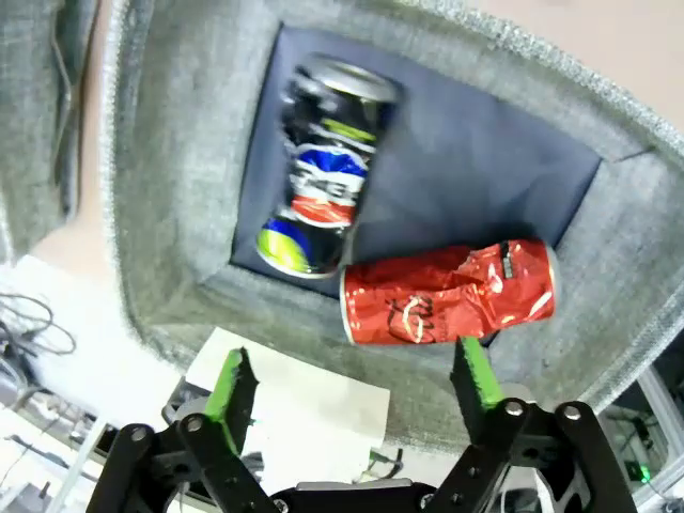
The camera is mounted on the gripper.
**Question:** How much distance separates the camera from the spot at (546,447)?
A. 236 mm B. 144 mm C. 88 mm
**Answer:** C

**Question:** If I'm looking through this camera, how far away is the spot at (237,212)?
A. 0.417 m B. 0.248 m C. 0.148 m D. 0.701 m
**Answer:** B

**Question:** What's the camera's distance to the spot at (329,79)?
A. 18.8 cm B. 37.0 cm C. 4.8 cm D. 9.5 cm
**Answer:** A

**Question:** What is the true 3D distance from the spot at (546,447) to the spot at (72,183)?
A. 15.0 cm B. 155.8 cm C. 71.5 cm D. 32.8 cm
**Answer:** D

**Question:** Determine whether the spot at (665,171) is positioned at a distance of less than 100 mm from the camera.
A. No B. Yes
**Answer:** A

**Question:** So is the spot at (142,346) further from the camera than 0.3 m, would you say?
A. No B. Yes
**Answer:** A

